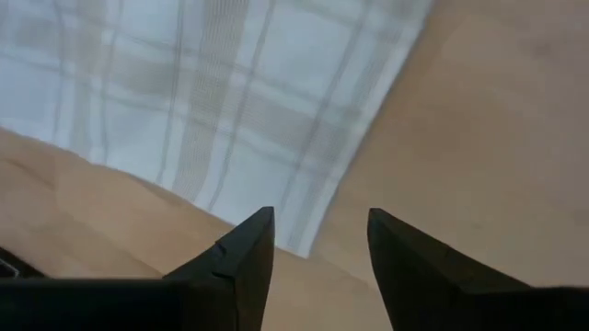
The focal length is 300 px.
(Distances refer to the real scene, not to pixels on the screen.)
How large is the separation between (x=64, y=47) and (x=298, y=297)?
21.7cm

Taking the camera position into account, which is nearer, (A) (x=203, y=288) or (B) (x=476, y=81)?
(A) (x=203, y=288)

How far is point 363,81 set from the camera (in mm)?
142

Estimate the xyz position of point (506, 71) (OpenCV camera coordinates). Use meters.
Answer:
(0.090, -0.041, 0.126)

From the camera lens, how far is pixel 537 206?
5.61 inches

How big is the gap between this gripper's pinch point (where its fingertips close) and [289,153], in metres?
0.06

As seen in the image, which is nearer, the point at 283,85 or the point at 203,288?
the point at 203,288

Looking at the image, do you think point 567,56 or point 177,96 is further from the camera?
point 177,96

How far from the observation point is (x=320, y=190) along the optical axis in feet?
0.56

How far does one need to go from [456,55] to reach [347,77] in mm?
48

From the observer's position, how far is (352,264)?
0.599 feet

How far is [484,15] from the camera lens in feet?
0.40

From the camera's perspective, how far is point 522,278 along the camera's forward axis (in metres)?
0.16

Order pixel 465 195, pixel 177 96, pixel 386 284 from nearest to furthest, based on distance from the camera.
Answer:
pixel 386 284
pixel 465 195
pixel 177 96

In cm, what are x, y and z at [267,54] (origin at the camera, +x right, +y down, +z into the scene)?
(-1.4, -5.6, 14.8)

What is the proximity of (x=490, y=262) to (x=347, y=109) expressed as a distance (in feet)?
0.37

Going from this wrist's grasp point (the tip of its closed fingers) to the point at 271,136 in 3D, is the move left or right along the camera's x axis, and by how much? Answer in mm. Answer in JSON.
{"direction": "left", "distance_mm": 24}

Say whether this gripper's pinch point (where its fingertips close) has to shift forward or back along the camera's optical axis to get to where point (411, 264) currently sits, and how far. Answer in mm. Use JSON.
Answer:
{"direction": "back", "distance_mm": 35}

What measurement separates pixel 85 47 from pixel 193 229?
5.14 inches

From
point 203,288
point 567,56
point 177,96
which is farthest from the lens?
point 177,96

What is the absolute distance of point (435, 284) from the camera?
0.06 metres

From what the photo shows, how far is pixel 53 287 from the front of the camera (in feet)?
0.11

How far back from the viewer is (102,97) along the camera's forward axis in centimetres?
18.4

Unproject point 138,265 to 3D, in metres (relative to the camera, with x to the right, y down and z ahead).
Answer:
(-0.126, 0.080, 0.239)

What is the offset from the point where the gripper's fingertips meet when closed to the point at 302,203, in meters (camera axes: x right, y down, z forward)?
(-0.006, 0.004, 0.067)

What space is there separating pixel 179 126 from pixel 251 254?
0.13m

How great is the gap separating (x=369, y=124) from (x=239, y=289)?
11.1 centimetres
